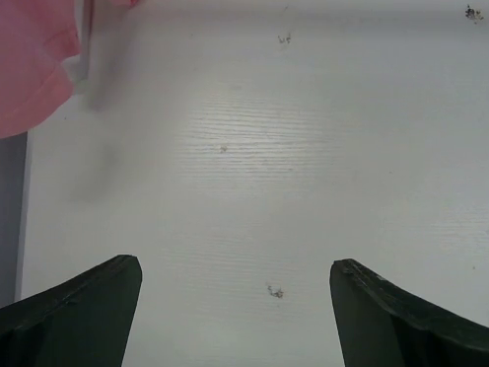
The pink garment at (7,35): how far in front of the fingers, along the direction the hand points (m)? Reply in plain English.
The forward distance from the fingertips along the tool axis to the pink garment at (7,35) is 0.180 m.
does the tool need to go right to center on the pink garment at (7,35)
No
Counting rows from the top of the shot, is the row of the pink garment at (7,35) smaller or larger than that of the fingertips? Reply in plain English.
The row number is smaller for the pink garment at (7,35).
